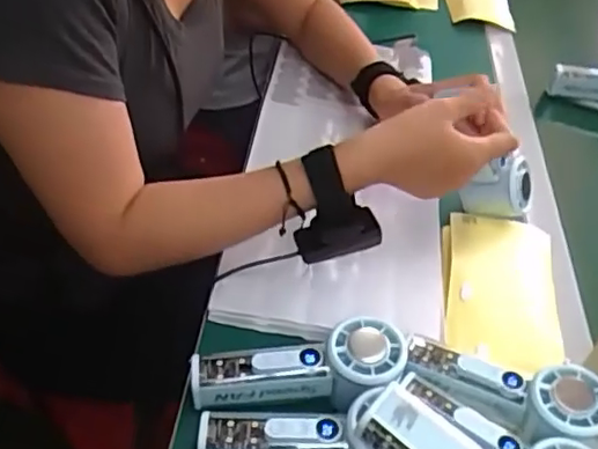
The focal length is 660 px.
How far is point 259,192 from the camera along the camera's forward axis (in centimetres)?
52.4

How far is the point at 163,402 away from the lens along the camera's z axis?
790 mm

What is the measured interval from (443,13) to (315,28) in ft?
0.968

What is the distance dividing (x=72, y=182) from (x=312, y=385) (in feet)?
0.762

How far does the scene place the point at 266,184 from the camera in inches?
20.64

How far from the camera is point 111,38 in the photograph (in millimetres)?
480

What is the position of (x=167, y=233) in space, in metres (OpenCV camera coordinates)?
(-0.104, 0.007, 0.527)

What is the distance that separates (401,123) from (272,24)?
0.404 meters

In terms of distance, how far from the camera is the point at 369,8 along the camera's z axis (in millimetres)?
1027

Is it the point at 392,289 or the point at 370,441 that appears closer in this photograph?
the point at 370,441

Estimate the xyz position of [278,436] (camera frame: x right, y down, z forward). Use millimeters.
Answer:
(-14, 139, 437)

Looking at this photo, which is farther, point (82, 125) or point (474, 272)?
point (474, 272)

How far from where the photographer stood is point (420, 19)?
3.354 feet

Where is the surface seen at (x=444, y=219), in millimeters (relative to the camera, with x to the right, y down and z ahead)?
(152, -5, 690)

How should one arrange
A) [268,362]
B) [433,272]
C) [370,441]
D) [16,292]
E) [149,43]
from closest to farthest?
[370,441], [268,362], [149,43], [433,272], [16,292]

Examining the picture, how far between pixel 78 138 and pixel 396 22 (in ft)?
2.261

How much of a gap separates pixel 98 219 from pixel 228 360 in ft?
0.490

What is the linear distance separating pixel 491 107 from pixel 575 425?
0.875 feet

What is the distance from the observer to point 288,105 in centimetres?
76.6

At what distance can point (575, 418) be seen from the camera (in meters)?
0.450

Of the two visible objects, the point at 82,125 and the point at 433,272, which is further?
the point at 433,272

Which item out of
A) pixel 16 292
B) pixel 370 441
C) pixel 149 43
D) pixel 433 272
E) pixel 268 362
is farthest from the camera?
pixel 16 292

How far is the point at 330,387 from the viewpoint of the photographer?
0.483 m
